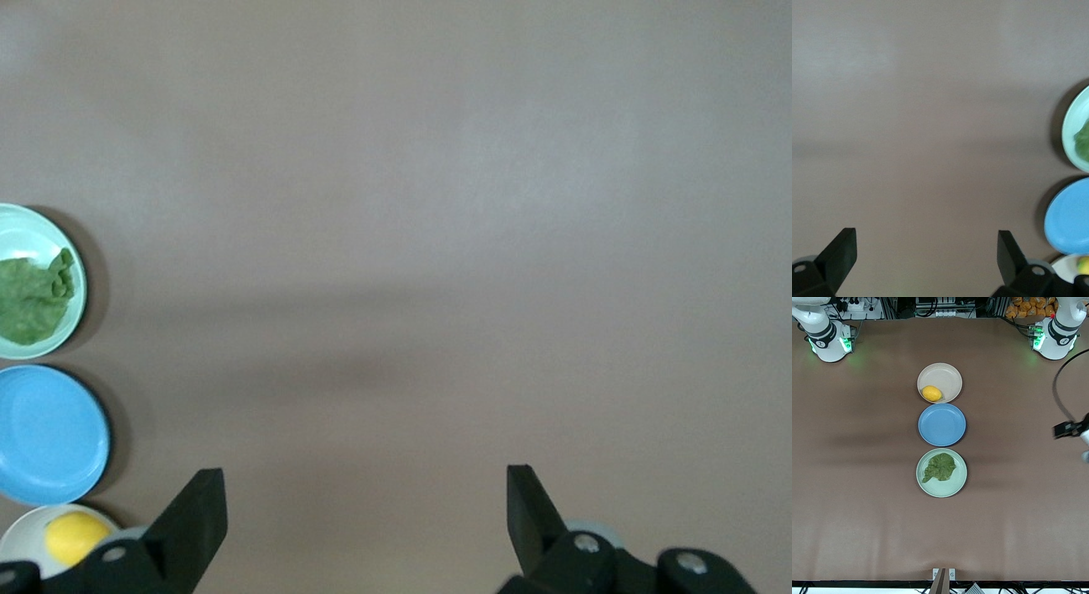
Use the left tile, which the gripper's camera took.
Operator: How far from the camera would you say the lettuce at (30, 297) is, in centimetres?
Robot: 61.8
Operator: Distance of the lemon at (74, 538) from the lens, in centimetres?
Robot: 61.7
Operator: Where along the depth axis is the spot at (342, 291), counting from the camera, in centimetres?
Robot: 59.2
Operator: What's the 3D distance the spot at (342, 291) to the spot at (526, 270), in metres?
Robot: 0.224
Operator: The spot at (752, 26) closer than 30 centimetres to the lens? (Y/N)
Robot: N
